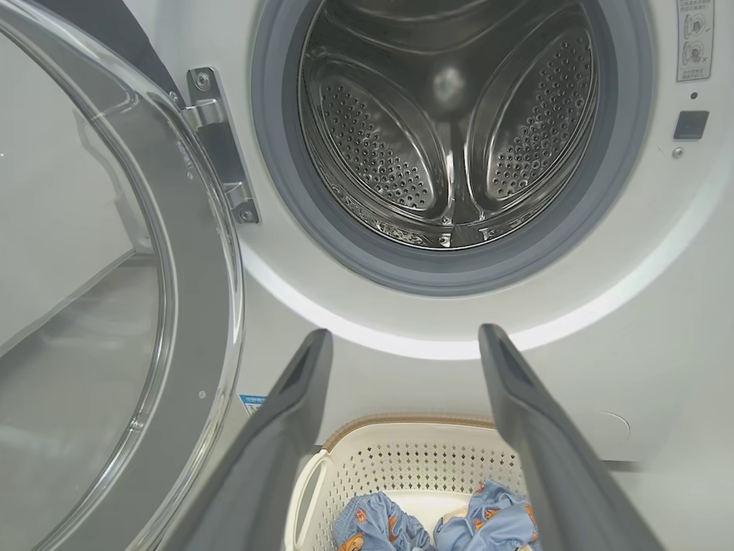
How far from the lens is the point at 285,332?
0.478 meters

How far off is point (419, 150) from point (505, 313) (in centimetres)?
31.1

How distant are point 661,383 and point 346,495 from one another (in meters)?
0.413

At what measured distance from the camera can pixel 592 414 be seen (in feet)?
1.496

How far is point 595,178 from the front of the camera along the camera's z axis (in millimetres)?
334

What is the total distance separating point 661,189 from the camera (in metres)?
0.327

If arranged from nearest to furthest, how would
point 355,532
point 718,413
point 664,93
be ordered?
point 664,93, point 355,532, point 718,413

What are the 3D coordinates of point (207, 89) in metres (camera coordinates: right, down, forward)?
(-0.145, -0.170, 0.363)

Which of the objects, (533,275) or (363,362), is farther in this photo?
(363,362)

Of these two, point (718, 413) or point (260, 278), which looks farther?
point (718, 413)

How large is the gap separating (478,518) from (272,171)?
1.481 ft

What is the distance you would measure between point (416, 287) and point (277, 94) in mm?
236

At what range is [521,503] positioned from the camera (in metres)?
0.444

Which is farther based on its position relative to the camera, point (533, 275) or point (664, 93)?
point (533, 275)

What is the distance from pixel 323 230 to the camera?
0.416m

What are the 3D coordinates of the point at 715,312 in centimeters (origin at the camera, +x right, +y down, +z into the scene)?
(35.8, 3.7, 35.4)

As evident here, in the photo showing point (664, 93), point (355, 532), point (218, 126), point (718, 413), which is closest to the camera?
point (664, 93)

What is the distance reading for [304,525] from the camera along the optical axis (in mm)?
391

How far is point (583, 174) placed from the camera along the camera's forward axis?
0.341 metres

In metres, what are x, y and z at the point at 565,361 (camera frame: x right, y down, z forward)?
(0.231, 0.100, 0.420)

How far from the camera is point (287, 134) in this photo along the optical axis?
0.372 m

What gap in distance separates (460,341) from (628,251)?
0.670 ft

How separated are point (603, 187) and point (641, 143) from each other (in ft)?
0.149
